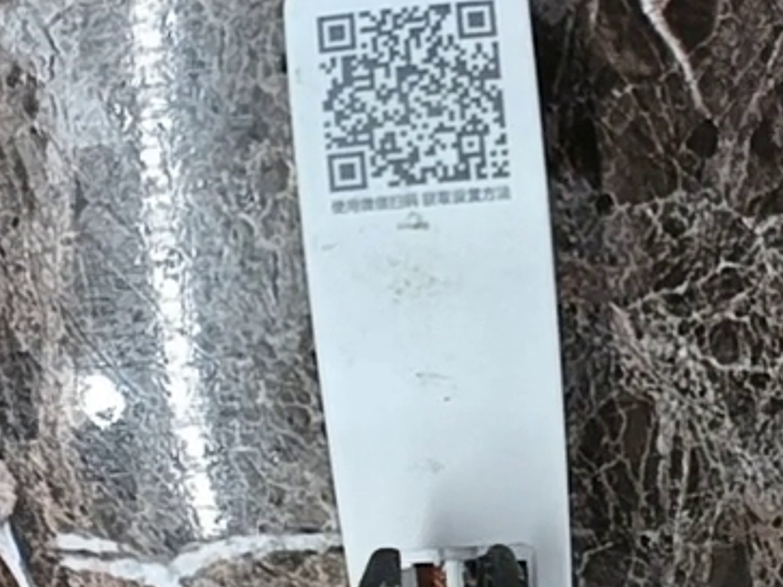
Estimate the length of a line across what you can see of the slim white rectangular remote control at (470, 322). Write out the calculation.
Physical span ~ 3.4 cm
Edge pixels: (317, 337), (555, 314)
Apparent span = sqrt((555 - 317)**2 + (337 - 314)**2) = 239 px
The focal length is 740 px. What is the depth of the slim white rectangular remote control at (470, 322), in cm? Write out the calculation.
Depth = focal length * physical span / apparent span = 740 * 3.4 / 239 = 10.5 cm
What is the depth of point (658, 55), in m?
0.120
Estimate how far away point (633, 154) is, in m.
0.121
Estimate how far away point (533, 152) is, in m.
0.101
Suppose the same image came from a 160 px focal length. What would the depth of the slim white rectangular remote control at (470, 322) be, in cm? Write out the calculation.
Depth = focal length * physical span / apparent span = 160 * 3.4 / 239 = 2.3 cm
